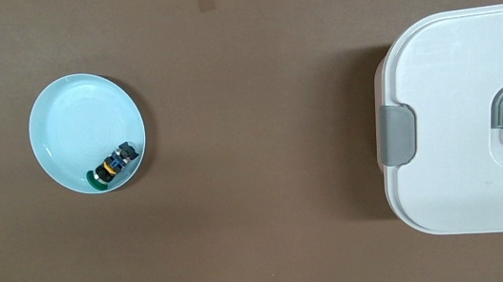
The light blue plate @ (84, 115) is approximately 18.5 centimetres in width.
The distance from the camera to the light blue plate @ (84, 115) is 57.2 centimetres.
